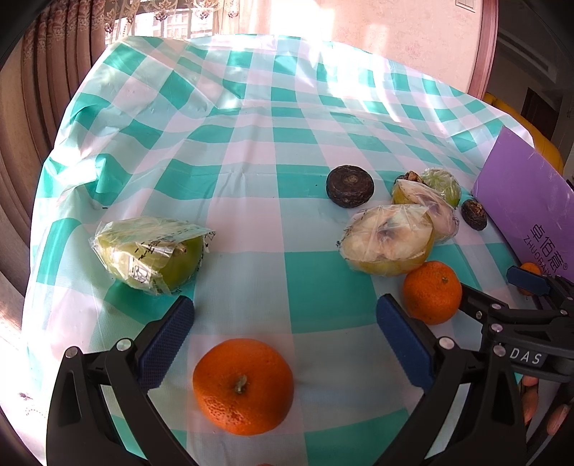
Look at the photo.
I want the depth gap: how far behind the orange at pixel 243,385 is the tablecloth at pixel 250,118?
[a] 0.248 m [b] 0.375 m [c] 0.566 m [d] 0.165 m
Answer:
[a] 0.248 m
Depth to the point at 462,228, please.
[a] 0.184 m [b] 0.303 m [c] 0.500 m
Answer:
[a] 0.184 m
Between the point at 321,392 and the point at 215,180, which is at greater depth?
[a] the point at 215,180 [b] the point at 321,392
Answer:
[a] the point at 215,180
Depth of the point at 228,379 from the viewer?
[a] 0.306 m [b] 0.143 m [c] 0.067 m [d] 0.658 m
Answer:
[c] 0.067 m
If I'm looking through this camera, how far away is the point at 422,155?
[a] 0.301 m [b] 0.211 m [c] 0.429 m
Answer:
[a] 0.301 m
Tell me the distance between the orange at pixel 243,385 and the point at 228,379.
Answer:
0.006 m
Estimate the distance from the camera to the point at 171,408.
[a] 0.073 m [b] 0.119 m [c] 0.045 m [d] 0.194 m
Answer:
[a] 0.073 m
